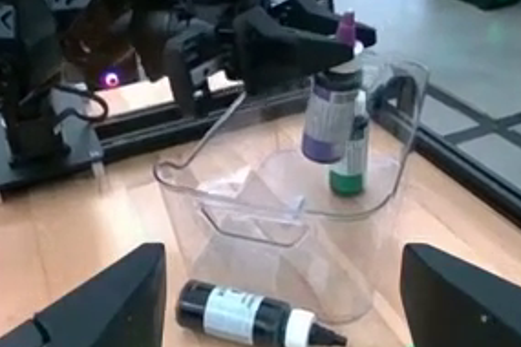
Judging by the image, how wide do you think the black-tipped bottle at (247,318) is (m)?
0.032 m.
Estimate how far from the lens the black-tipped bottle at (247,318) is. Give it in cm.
40.3 cm.
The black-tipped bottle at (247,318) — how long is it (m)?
0.120 m.
